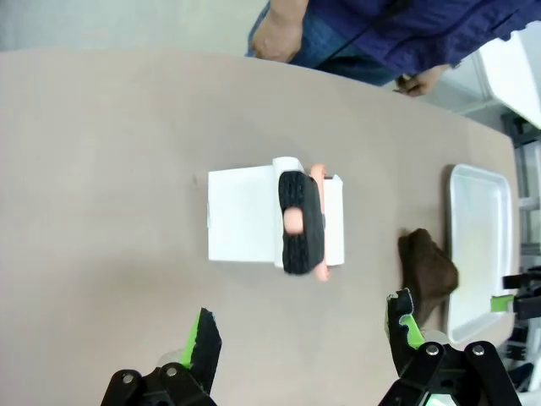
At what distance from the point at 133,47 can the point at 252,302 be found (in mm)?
346

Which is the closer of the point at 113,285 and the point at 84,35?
the point at 113,285

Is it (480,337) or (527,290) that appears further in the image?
(480,337)

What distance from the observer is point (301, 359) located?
38.8cm

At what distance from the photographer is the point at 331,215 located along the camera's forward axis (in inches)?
13.69

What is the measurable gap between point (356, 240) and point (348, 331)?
137 mm

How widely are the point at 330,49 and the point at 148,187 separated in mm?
385

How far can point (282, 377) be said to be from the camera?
0.375m

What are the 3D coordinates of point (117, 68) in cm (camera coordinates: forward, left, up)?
(30.6, 18.0, 16.5)

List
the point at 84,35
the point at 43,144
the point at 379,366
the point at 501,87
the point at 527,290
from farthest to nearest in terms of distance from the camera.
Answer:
the point at 84,35 → the point at 501,87 → the point at 379,366 → the point at 527,290 → the point at 43,144

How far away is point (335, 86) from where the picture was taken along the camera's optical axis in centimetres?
42.6

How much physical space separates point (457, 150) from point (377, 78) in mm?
227

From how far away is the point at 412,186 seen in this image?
1.597 feet

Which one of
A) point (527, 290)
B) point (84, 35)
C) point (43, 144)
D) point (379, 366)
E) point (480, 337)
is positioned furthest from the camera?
point (84, 35)

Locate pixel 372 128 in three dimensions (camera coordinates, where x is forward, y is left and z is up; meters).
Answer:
(0.453, -0.160, 0.123)

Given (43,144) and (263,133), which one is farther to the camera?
(263,133)

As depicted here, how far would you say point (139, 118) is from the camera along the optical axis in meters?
0.317

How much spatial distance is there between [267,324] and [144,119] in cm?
28.9

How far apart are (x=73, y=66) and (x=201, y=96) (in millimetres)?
166

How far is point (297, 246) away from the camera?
0.223 metres

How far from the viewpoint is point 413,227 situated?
19.06 inches

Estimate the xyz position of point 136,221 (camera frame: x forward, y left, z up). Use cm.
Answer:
(31.4, 14.6, -1.5)

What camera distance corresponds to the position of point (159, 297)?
1.047 feet
